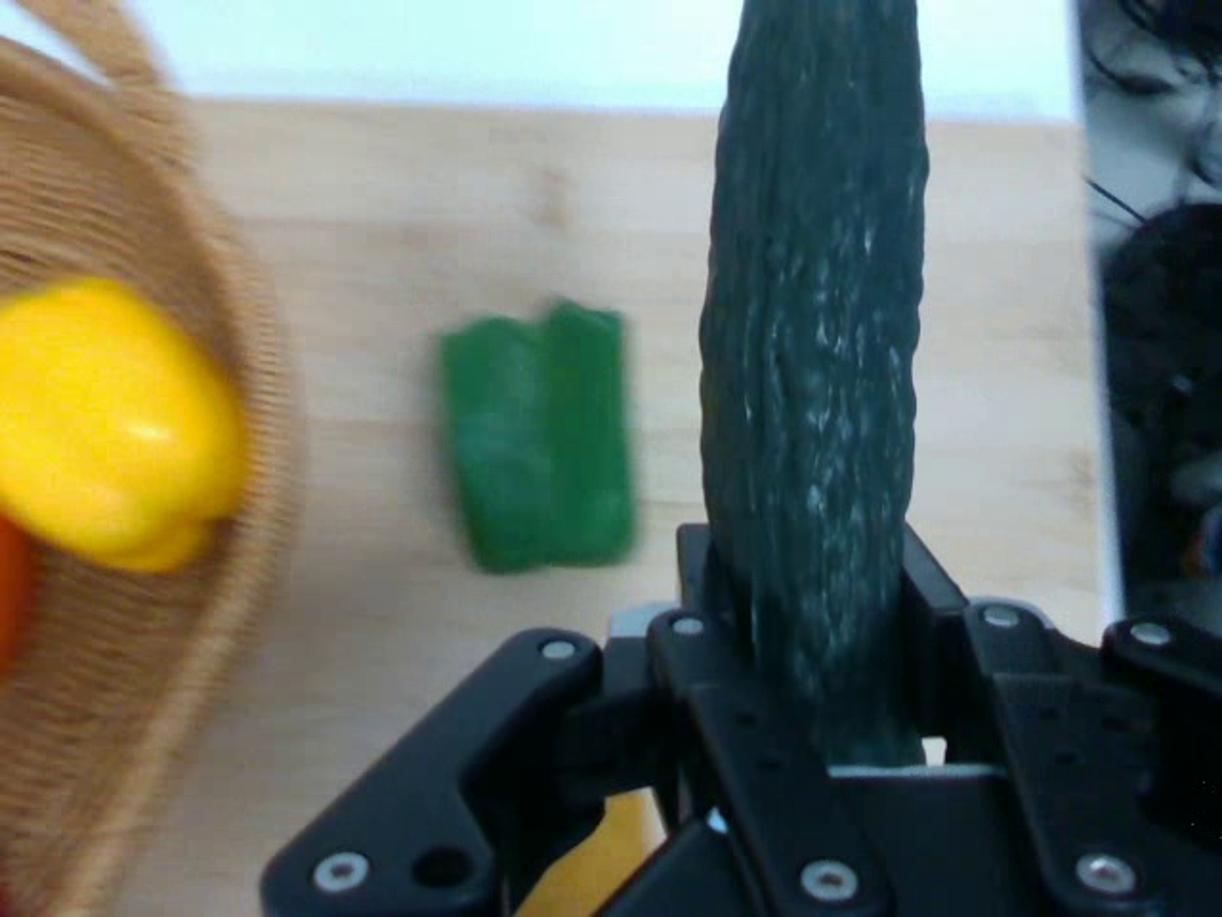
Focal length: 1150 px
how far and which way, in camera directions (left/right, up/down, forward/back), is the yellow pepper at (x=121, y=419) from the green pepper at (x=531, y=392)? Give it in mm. 111 millimeters left; 8 millimeters down; 15 millimeters back.
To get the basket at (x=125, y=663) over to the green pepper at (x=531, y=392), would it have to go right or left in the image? Right.
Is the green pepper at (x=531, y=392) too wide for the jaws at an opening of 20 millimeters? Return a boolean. True
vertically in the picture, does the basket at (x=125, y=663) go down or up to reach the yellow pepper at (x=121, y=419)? Up.
